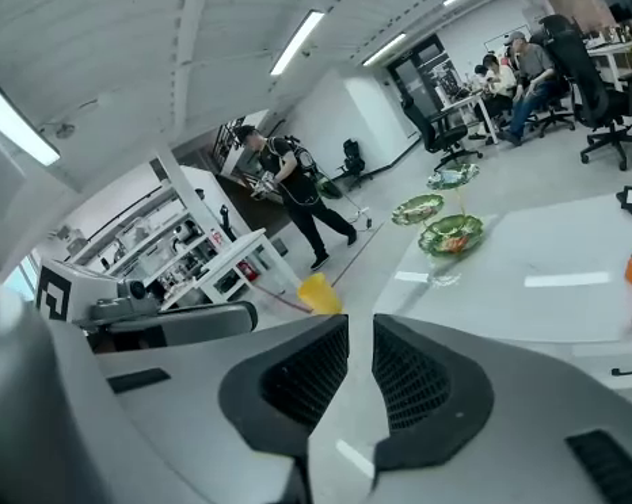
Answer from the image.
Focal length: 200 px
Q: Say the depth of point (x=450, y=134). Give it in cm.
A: 180.2 centimetres, roughly.
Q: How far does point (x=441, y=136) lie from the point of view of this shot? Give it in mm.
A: Approximately 1868 millimetres.
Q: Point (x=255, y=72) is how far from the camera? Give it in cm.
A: Close to 268.0 centimetres.
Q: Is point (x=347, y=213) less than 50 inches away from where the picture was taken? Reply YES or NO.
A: NO
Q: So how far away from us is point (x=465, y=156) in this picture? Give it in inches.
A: 83.0 inches.
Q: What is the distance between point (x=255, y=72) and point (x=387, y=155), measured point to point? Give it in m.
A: Estimated: 3.226 metres.
